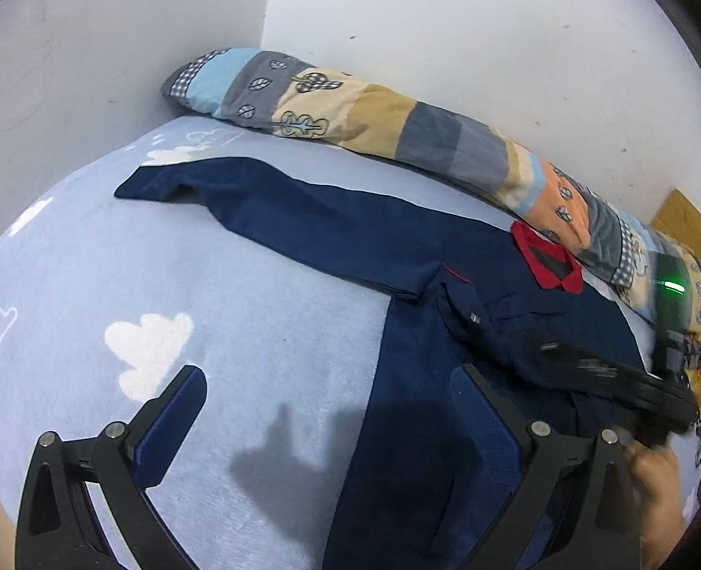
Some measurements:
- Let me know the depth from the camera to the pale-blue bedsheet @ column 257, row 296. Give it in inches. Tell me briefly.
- 10.4 in or so.
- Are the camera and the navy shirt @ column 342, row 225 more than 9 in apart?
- yes
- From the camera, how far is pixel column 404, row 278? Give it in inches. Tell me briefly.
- I'd say 12.0 in.
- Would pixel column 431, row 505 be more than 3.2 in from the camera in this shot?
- yes
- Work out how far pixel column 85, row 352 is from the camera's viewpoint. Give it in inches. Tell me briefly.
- Approximately 6.7 in.
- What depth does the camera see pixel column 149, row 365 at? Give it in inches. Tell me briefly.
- Roughly 7.5 in.
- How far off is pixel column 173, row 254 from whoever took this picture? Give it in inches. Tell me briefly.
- 10.6 in.
